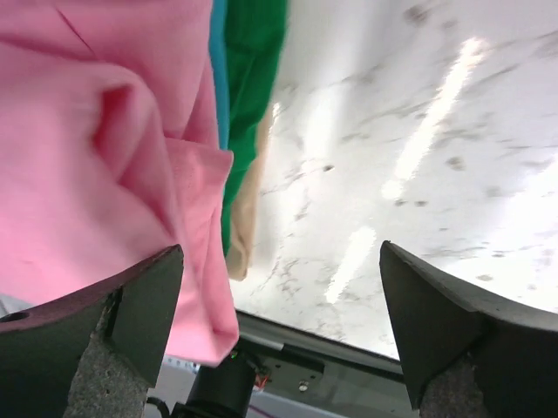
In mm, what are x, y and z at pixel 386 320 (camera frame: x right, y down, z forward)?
(92, 98, 305)

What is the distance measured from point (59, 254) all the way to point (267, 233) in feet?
0.49

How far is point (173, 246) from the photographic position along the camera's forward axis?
5.57 inches

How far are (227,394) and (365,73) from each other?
0.31 metres

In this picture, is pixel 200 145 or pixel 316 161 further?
pixel 316 161

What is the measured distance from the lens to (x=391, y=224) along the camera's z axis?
23.6 cm

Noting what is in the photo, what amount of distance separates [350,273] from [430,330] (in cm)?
17.8

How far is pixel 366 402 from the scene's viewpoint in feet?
1.29

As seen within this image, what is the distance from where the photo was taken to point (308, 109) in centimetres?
19.6

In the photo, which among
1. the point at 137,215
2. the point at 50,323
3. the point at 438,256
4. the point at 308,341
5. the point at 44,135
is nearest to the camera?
the point at 50,323

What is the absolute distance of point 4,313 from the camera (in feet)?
1.41

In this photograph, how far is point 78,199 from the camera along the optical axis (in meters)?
0.12

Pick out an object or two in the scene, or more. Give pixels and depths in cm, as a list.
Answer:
- light pink t-shirt (79, 157): 11.8 cm

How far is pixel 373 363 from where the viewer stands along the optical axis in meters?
0.35

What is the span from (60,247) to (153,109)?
67 millimetres

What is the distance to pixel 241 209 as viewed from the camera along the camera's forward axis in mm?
248

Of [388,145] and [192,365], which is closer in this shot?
[388,145]

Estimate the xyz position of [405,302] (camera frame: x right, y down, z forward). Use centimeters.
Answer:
(4.2, 3.2, 11.8)
